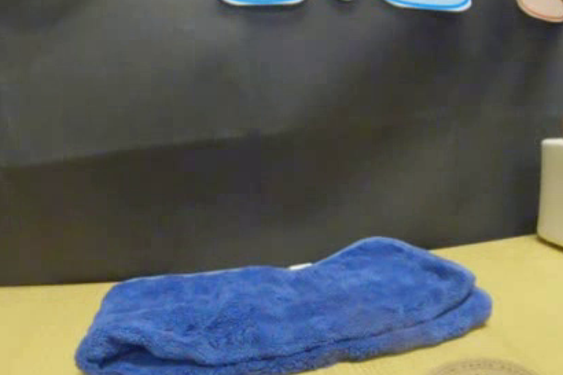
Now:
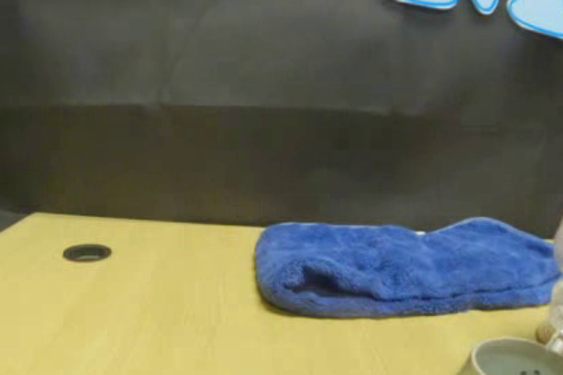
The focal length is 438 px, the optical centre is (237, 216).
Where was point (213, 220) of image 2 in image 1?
[81, 279]
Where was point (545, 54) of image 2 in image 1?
[434, 32]
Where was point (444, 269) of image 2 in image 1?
[298, 318]
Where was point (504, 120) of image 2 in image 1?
[394, 117]
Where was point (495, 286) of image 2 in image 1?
[366, 330]
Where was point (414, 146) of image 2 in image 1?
[284, 166]
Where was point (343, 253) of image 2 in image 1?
[174, 311]
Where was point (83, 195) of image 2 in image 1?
out of view
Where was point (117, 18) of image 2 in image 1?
out of view
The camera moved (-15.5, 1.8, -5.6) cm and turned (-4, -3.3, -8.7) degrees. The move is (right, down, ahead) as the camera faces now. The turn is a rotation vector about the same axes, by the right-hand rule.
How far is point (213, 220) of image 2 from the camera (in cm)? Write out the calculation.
Same point in image 1: (81, 279)
Lens distortion: too large to triangulate
Depth by eye: about 63.9 cm
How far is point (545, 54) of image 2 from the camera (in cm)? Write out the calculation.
Same point in image 1: (434, 32)
Lens distortion: too large to triangulate
Depth by eye: about 55.4 cm
